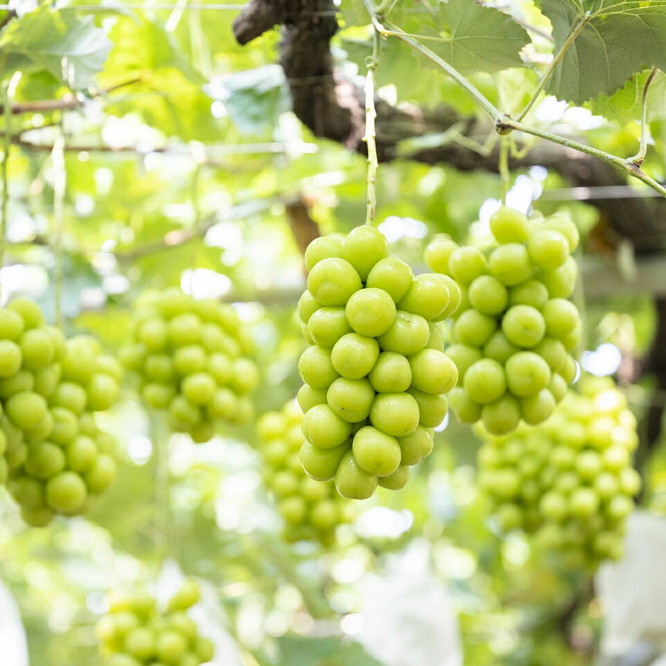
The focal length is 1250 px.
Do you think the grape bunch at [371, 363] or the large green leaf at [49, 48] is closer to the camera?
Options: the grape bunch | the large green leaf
the grape bunch
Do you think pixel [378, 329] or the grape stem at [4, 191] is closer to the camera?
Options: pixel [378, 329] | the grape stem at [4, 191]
pixel [378, 329]
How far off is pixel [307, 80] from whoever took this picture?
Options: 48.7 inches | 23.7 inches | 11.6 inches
48.7 inches
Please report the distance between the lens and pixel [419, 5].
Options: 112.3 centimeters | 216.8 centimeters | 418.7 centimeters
112.3 centimeters
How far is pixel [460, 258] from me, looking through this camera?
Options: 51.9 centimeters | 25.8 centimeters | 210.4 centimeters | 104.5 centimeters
104.5 centimeters
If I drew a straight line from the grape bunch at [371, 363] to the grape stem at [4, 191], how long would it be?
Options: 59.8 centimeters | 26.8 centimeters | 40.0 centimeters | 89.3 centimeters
40.0 centimeters
